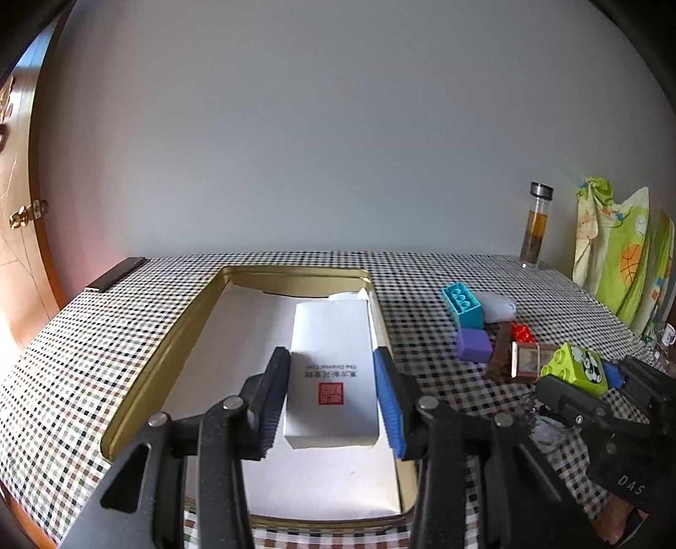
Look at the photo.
> How far into the scene is the white box at column 332, row 372, counting from the camera?
approximately 11.1 centimeters
> How far into the scene is the red brick at column 523, row 332, counting from the camera?
approximately 25.5 centimeters
> How far into the scene is the teal brick at column 463, row 302, counting from the camera?
approximately 28.2 centimeters
> How far into the scene is the purple block at column 474, row 344, counting from the camera?
approximately 24.3 centimeters
> How far into the scene is the gold tin at column 169, row 334, counting from the camera?
approximately 19.7 centimeters
